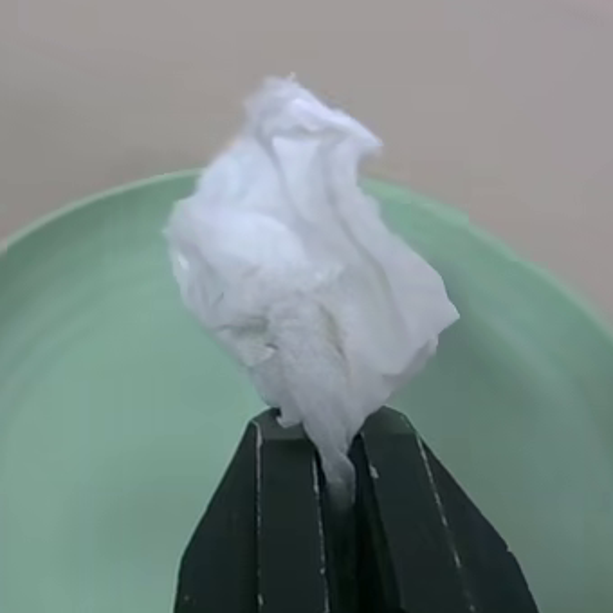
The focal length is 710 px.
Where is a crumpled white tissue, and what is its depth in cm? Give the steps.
Location: (305, 303)
Opposite edges: (225, 347), (383, 218)
Apparent size = sqrt((383 - 225)**2 + (347 - 218)**2) = 204 px
Actual size ~ 2.8 cm
Depth = focal length * actual size / apparent size = 710 * 2.8 / 204 = 9.7 cm
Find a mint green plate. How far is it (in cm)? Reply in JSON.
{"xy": [22, 511], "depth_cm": 15.1}
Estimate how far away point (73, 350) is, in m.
0.171
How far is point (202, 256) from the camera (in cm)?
9.7
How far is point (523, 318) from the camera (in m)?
0.184
